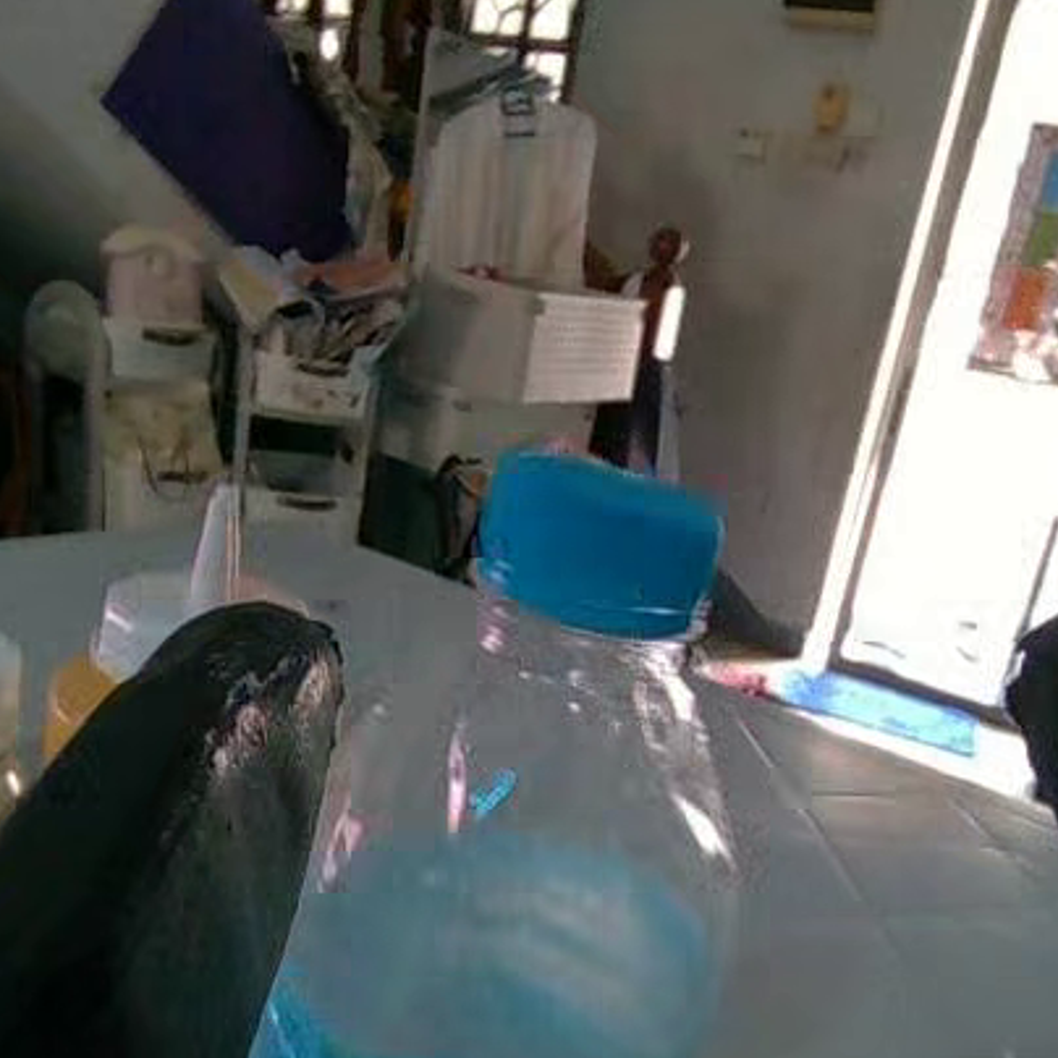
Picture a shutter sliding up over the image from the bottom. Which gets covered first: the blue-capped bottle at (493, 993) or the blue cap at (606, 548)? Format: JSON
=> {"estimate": "the blue-capped bottle"}
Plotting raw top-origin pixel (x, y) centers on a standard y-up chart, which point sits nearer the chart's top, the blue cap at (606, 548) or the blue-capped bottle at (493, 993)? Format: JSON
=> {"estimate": "the blue-capped bottle"}
